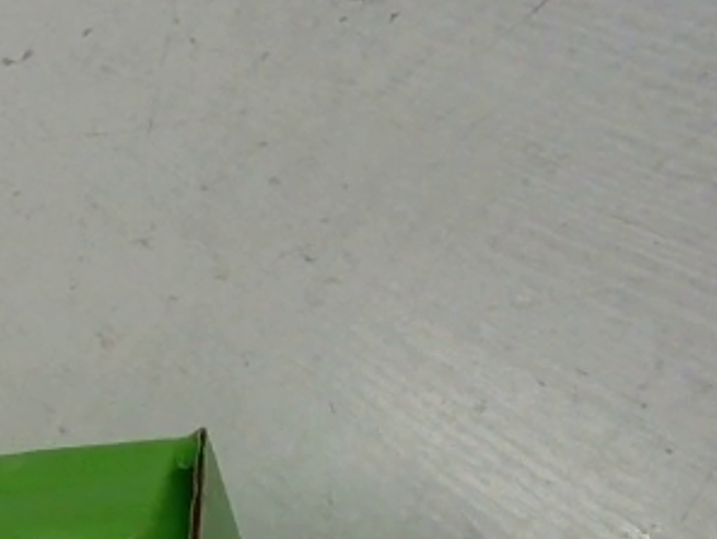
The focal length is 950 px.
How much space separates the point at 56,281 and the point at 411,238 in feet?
0.29

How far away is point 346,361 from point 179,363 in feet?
0.12

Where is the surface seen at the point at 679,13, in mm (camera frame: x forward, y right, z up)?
(206, 66, 52)

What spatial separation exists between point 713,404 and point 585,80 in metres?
0.07

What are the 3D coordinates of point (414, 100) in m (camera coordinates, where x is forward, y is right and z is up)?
(0.217, 0.012, 0.037)

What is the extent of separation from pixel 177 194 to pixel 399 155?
0.178 feet

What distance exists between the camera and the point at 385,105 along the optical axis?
218 millimetres

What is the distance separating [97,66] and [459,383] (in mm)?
140

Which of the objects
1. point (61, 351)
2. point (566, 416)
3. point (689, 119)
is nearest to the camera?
point (566, 416)

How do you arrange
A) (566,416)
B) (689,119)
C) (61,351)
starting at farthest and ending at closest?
1. (61,351)
2. (689,119)
3. (566,416)

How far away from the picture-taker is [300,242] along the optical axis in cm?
20.8

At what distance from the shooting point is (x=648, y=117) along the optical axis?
7.72 inches

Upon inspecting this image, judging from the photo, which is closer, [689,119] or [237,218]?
[689,119]

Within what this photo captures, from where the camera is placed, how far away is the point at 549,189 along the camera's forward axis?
0.640ft

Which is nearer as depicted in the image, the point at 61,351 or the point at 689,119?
the point at 689,119

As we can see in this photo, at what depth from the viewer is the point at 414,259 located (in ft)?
0.65

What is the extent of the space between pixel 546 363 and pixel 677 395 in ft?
0.07

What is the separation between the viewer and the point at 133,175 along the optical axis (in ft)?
0.76

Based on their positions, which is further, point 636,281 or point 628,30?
point 628,30

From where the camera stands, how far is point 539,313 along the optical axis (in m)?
0.18

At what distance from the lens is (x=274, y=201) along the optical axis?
0.22 m

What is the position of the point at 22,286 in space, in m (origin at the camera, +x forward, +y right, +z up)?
(0.227, -0.083, -0.004)

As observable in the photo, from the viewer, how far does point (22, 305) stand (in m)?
0.22
